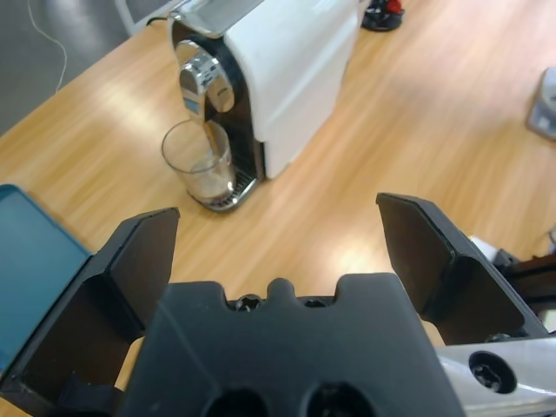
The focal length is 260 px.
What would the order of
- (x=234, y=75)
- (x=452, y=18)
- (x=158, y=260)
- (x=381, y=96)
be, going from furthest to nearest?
(x=452, y=18) > (x=381, y=96) > (x=234, y=75) > (x=158, y=260)

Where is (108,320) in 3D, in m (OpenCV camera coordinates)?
(-0.053, 0.029, 0.078)

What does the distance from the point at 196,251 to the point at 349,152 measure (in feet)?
0.904

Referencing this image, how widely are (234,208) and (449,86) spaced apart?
0.447 m

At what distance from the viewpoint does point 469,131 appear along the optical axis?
16.85 inches

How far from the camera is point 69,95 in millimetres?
438

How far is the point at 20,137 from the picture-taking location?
406mm

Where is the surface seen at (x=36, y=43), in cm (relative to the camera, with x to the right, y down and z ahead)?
(-157.6, -115.7, 155.4)

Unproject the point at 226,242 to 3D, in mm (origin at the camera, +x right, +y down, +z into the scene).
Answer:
(-78, 24, 354)

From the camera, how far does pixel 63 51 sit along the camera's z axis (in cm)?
152.8

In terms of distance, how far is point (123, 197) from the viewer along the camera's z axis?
0.374m

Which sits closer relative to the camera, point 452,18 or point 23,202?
point 23,202

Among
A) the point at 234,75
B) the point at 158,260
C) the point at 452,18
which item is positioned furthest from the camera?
the point at 452,18

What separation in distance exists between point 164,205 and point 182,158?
0.092 meters

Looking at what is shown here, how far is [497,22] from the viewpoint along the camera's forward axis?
0.538 metres

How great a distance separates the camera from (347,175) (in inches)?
15.51

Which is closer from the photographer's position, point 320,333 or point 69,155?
point 320,333

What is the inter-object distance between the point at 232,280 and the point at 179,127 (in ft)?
0.633

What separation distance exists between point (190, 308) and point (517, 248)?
0.462 m

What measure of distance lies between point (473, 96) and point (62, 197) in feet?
2.280

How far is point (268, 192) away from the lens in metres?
0.382

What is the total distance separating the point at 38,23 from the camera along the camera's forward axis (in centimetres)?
162.5

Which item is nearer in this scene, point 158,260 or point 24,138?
point 158,260
